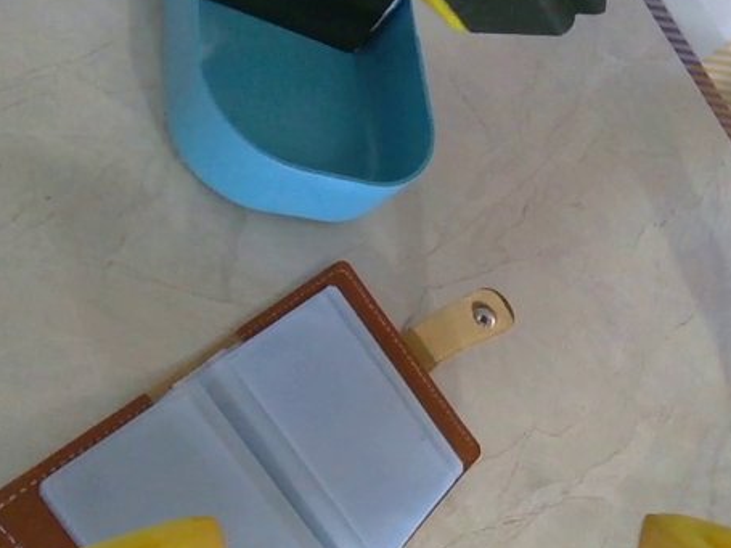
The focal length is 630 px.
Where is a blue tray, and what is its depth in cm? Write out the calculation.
Pixel: (296, 126)
Edges: (164, 74), (423, 70)
Apparent size = sqrt((423 - 164)**2 + (74 - 70)**2) = 259 px
Actual size ~ 10.7 cm
Depth = focal length * actual size / apparent size = 630 * 10.7 / 259 = 26.0 cm
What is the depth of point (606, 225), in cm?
40.5
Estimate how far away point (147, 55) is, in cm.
24.8
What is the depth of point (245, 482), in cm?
20.9
